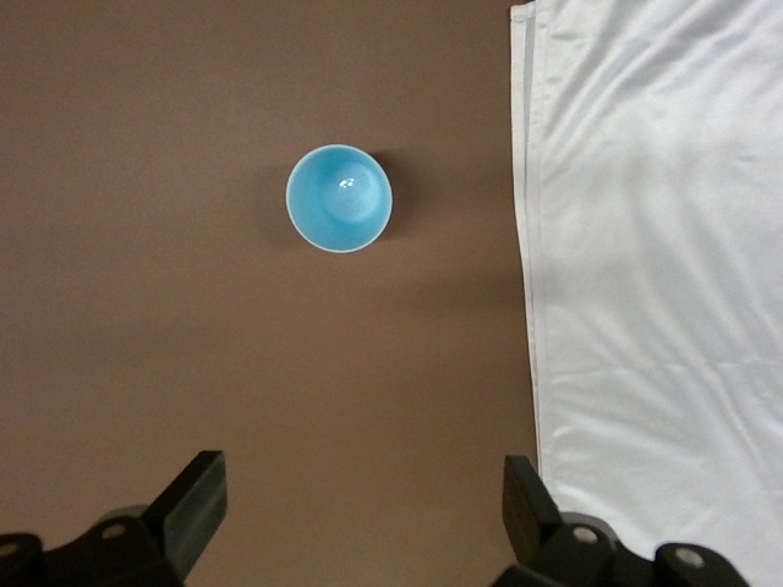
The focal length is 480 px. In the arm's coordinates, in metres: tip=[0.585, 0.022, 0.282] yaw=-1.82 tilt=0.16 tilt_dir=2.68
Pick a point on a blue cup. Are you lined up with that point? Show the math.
Blue cup: at (338, 192)
Where the gripper would land: (394, 290)
Offset right in the image ~ -0.047 m
Offset up in the image ~ 0.090 m
Image right, in the arm's axes = (cos(yaw), sin(yaw)) = (cos(-1.82), sin(-1.82)) = (-0.247, -0.969)
Image up, in the arm's axes = (-sin(yaw), cos(yaw)) = (0.969, -0.247)
Move = offset right * image right + offset up * image up = -0.047 * (-0.247, -0.969) + 0.090 * (0.969, -0.247) = (0.099, 0.023) m
Goal = tip + move = (0.585, 0.022) + (0.099, 0.023) = (0.684, 0.045) m
Distance to move = sqrt(0.099**2 + 0.023**2) = 0.102 m
Lined up (within 0.02 m)? 0.102 >= 0.02, so no
